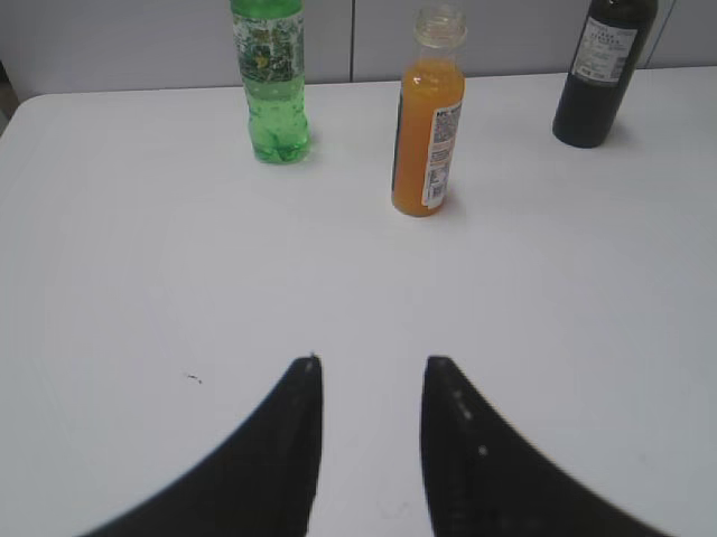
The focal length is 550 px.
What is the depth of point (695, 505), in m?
0.343
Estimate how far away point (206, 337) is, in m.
0.417
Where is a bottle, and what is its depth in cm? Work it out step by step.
Location: (428, 141)
Opposite edges: (399, 104), (460, 115)
Size in pixels = sqrt((460 - 399)^2 + (115 - 104)^2) = 62 px
Physical size ≈ 5.0 cm
Depth = focal length * physical size / size in pixels = 550 * 5.0 / 62 = 44.4 cm
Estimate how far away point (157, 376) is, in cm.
39.1
